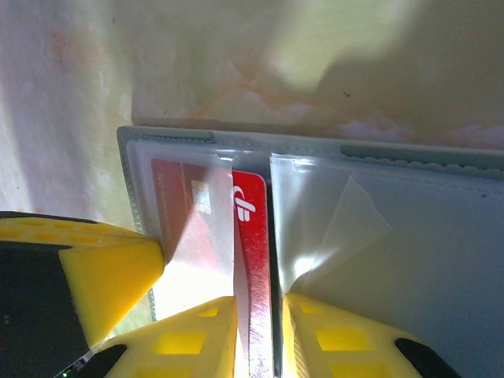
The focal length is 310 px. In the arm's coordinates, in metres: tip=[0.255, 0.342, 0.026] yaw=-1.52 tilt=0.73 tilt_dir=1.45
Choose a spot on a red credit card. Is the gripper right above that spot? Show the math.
Red credit card: at (253, 237)
Where the gripper would land: (269, 301)
Error right in the image ≈ -0.005 m
Error up in the image ≈ 0.021 m
Image right, in the arm's axes = (cos(yaw), sin(yaw)) = (cos(-1.52), sin(-1.52)) = (0.051, -0.999)
Image up, in the arm's axes = (-sin(yaw), cos(yaw)) = (0.999, 0.051)
Move = error right × image right + error up × image up = -0.005 × (0.051, -0.999) + 0.021 × (0.999, 0.051) = (0.021, 0.006) m
New position = tip + move = (0.255, 0.342) + (0.021, 0.006) = (0.276, 0.348) m
Length of the move = √(0.021² + 0.006²) = 0.022 m
Lined up (within 0.02 m)? 0.022 ≥ 0.02, so no
